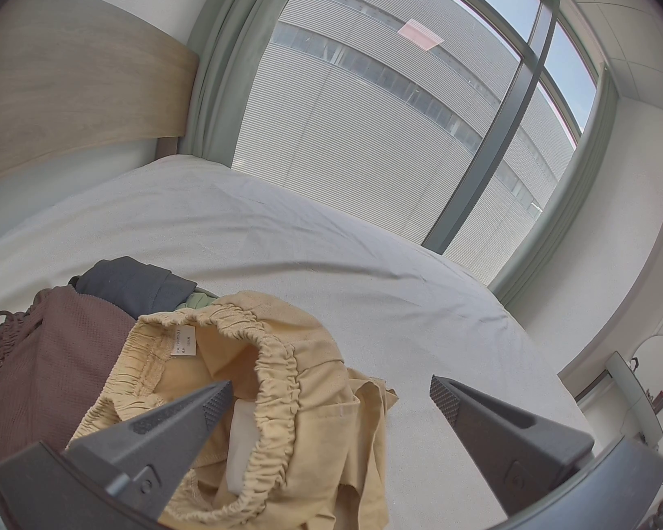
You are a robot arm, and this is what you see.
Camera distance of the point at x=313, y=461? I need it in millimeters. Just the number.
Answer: 82
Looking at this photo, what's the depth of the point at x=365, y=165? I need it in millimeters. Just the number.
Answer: 1117
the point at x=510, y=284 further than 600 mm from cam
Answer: yes
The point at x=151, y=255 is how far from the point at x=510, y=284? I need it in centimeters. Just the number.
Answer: 212.1
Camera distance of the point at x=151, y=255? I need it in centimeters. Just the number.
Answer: 27.8
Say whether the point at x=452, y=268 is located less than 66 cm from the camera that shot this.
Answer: no
